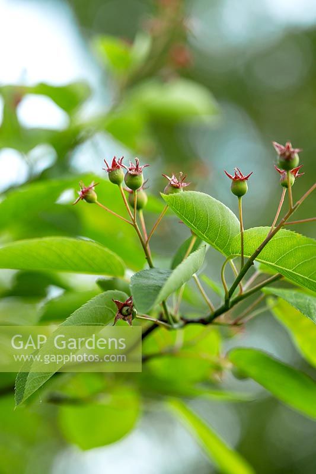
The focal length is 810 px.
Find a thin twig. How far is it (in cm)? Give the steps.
Pixel: (267, 240)
Endpoints: (228, 295), (315, 183)
Size in pixels = √((315 − 228)² + (295 − 183)²) = 142 px
True size ≈ 4.9 cm
Depth = focal length × true size ÷ size in pixels = 810 × 4.9 ÷ 142 = 28.0 cm
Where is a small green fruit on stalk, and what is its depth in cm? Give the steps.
Pixel: (134, 175)
Endpoints: (132, 190), (137, 158)
Size in pixels = √((137 − 132)² + (190 − 158)²) = 32 px
True size ≈ 1.2 cm
Depth = focal length × true size ÷ size in pixels = 810 × 1.2 ÷ 32 = 30.4 cm
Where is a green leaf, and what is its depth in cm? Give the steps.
Pixel: (77, 318)
Endpoints: (15, 397), (115, 292)
Size in pixels = √((115 − 15)² + (397 − 292)²) = 145 px
True size ≈ 5.1 cm
Depth = focal length × true size ÷ size in pixels = 810 × 5.1 ÷ 145 = 28.5 cm
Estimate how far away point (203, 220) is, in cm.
28.5
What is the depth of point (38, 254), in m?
0.32
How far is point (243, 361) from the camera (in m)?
0.38
